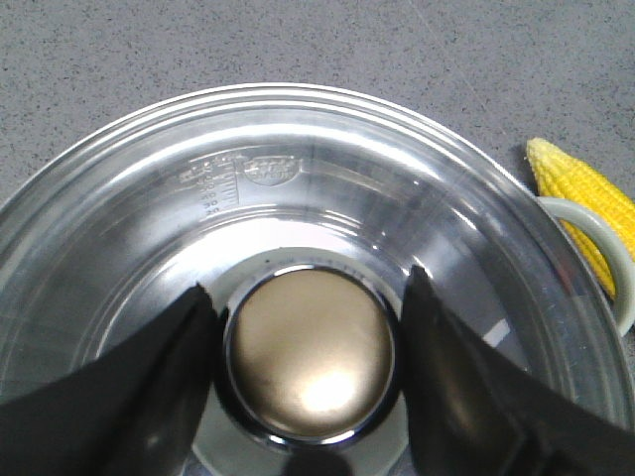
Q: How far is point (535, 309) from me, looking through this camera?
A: 19.5 centimetres
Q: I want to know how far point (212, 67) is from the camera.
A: 38.0 centimetres
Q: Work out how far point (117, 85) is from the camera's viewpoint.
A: 36.3 centimetres
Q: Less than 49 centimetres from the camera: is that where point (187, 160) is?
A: yes
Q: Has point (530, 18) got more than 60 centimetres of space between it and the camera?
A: no
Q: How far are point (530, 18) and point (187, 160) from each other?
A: 37.6 centimetres
